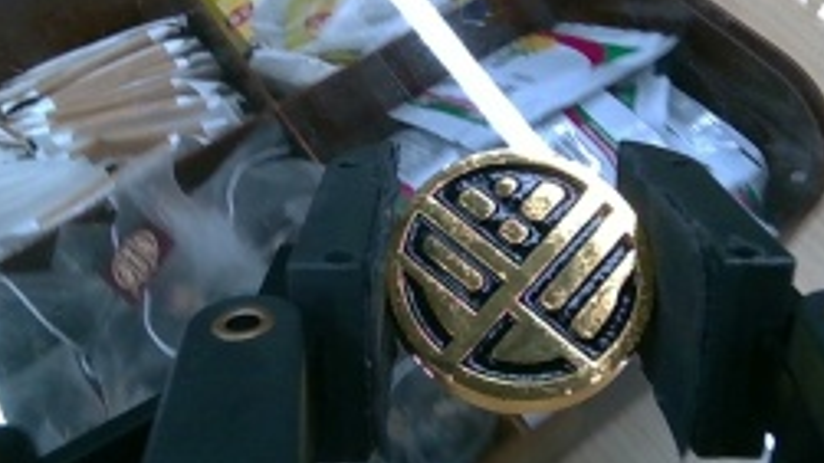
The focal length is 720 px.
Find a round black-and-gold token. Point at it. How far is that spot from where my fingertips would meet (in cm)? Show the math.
Where the fingertips would meet: pixel (501, 189), depth ≈ 11.2 cm
Round black-and-gold token: pixel (520, 293), depth ≈ 8.6 cm
Forward = object depth - fingertip depth = 8.6 - 11.2 = -2.6 cm
Right of the fingertips ≈ 0.0 cm
Down from the fingertips ≈ 1.1 cm
Straight-line distance = √(forward² + right² + down²) = √((-2.6)² + 0.0² + 1.1²) = 2.8 cm
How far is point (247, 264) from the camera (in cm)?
18.7
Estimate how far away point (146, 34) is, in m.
0.269
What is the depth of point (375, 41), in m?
0.242
